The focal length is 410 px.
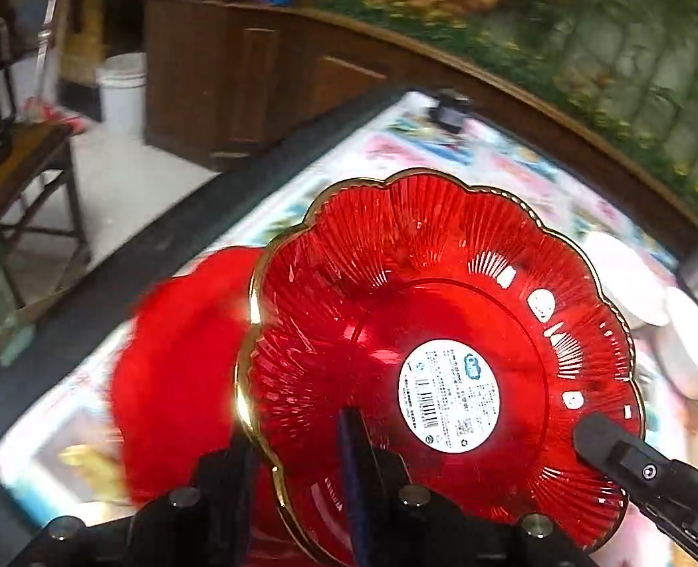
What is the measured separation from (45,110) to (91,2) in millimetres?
657

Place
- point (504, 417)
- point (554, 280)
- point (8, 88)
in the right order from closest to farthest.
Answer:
point (504, 417) < point (554, 280) < point (8, 88)

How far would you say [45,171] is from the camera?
0.758 metres

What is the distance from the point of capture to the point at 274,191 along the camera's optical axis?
0.344 m

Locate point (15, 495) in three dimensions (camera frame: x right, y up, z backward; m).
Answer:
(-0.156, -0.100, -0.126)

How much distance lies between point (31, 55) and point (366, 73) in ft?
9.738

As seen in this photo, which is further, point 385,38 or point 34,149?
point 385,38

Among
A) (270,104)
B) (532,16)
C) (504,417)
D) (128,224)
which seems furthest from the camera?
(270,104)

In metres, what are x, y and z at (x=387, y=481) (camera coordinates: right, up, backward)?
(0.009, -0.043, -0.083)

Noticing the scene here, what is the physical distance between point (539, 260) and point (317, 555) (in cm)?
15.5

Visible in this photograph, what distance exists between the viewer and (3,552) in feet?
0.341

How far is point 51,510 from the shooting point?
0.130 metres

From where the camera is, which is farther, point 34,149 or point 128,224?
point 128,224

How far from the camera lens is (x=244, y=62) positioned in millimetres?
1270

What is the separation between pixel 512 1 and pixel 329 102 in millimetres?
743

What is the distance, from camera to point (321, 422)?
0.120 m

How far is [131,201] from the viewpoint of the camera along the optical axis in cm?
131.1

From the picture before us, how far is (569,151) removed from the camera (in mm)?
1145

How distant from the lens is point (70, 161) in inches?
32.74

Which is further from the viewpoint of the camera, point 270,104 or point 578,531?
point 270,104

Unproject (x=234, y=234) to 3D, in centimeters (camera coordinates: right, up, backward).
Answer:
(-8.4, 3.7, -29.3)

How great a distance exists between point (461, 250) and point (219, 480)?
0.449 feet

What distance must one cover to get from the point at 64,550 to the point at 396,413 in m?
0.109
